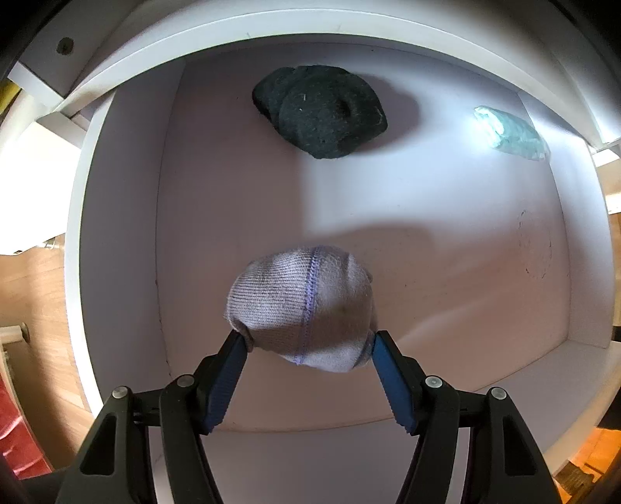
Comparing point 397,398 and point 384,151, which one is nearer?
point 397,398

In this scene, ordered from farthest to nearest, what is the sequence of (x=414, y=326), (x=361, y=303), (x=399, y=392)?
(x=414, y=326), (x=361, y=303), (x=399, y=392)

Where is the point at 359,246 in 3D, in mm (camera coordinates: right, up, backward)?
(32, 13, -148)

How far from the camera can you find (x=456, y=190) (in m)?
0.150

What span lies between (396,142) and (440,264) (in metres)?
0.094

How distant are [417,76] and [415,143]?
8.8cm

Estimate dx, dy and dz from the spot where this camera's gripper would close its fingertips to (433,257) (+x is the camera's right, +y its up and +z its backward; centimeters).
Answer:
(8.6, 4.2, -1.8)

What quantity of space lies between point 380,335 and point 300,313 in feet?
0.131

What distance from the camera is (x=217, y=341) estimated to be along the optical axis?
145 millimetres

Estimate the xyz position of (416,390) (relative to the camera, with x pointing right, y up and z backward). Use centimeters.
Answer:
(3.6, -4.1, -6.7)

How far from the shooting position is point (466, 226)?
0.150m

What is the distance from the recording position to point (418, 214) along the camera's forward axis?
0.149 m

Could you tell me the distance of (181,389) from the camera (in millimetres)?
65

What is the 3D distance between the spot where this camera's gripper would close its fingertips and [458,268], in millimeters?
115

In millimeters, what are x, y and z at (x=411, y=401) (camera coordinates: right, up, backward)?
(33, -43, -63)

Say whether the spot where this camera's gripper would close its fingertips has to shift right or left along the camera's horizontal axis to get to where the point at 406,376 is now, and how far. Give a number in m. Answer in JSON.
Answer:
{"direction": "right", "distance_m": 0.036}

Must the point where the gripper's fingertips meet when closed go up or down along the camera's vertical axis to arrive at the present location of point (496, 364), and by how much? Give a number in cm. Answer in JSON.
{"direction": "down", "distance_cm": 5.1}

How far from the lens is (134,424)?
0.163 ft

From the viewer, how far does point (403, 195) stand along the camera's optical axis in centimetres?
14.9

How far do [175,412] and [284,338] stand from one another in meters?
0.059

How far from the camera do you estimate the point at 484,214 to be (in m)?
0.150

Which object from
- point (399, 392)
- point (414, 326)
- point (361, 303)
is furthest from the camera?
point (414, 326)

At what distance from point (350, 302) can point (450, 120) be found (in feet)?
0.594

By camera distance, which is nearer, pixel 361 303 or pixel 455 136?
pixel 361 303

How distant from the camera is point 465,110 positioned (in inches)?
5.95

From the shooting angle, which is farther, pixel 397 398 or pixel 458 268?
pixel 458 268
